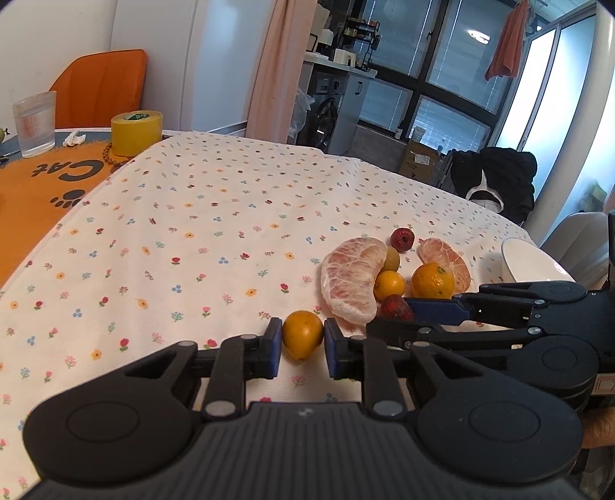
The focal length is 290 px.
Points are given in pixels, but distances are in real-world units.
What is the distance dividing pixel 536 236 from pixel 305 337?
1381mm

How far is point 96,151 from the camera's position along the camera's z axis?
31.9cm

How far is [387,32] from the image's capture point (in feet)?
6.600

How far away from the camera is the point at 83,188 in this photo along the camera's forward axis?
247 mm

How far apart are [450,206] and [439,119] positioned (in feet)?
7.969

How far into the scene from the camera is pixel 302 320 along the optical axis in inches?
5.82

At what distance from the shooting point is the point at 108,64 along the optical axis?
627 millimetres

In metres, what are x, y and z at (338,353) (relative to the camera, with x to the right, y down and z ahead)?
(0.013, 0.037, 0.106)

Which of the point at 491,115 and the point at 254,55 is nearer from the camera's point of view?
the point at 254,55

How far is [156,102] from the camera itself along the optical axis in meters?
0.752

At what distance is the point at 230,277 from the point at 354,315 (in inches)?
3.58

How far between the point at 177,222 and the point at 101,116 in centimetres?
82.6

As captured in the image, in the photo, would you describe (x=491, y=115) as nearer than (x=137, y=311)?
No

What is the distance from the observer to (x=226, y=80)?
0.810 metres

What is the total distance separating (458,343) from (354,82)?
2.283 metres

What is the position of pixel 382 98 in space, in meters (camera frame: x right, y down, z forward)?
(0.748, -1.538, 2.388)

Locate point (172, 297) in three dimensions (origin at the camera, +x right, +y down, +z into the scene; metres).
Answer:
(-0.088, 0.026, 0.175)

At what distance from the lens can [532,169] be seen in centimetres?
95.3

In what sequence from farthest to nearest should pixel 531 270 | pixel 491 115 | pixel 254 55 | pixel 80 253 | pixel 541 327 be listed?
pixel 491 115 > pixel 254 55 > pixel 531 270 > pixel 80 253 > pixel 541 327

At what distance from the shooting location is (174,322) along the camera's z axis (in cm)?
16.0

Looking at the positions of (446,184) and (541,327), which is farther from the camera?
(446,184)

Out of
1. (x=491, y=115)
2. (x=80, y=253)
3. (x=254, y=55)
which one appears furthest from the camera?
(x=491, y=115)

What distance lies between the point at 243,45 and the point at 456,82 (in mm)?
2180
